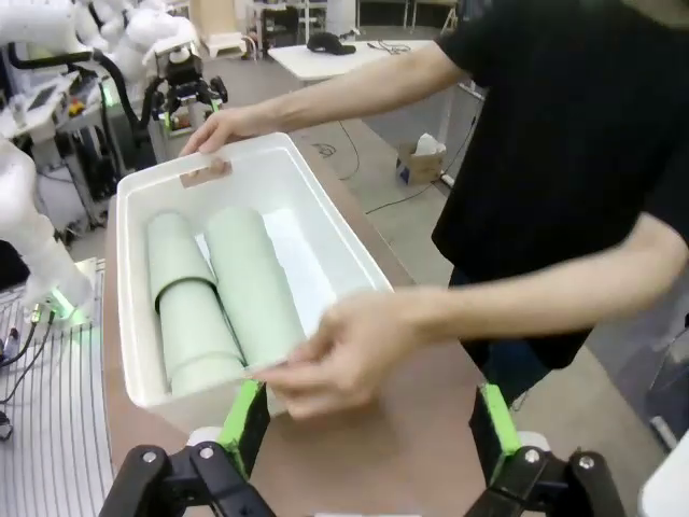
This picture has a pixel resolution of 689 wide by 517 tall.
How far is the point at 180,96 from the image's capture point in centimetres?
66.0

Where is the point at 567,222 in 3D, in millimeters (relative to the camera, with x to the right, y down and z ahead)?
(327, -69, 495)

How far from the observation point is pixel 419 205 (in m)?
2.497

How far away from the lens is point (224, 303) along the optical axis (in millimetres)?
433

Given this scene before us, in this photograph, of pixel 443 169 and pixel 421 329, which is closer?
pixel 421 329

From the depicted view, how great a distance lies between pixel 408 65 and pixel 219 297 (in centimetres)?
45.1

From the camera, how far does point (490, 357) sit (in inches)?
32.21

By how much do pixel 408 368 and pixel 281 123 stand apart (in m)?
0.434

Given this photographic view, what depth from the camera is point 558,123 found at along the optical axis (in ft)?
1.461

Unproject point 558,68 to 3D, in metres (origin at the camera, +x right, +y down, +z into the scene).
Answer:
(0.287, -0.271, 0.411)

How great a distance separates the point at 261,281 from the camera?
432 mm

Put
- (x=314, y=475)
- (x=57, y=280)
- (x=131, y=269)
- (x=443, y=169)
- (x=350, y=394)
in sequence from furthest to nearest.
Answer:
(x=443, y=169) > (x=57, y=280) > (x=314, y=475) > (x=131, y=269) > (x=350, y=394)

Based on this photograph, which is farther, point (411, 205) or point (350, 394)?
point (411, 205)

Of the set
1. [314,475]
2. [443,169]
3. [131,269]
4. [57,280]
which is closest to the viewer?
[131,269]

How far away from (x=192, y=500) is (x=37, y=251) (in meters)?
0.913

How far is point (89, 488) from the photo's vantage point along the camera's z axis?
0.542 meters

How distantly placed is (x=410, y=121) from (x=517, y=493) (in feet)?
12.242

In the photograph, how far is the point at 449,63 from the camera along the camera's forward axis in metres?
0.542

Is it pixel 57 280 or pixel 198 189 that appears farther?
pixel 57 280

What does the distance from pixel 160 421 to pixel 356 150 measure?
280.0 centimetres

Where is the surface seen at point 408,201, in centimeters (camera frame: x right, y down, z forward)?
(42.6, -45.3, 252.2)

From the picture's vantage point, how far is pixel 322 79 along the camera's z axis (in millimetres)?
1659

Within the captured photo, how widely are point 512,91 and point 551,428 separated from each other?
57.57 inches
